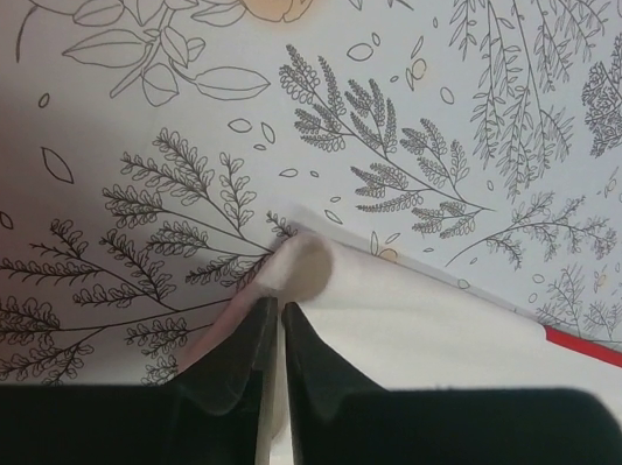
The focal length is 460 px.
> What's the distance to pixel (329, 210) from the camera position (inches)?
5.9 in
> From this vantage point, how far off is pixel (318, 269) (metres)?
0.153 m
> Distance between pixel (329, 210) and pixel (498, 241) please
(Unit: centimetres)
9.4 cm
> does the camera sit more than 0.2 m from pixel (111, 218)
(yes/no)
no
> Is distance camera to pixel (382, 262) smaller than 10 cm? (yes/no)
no
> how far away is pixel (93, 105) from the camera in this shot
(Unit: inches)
4.1 in
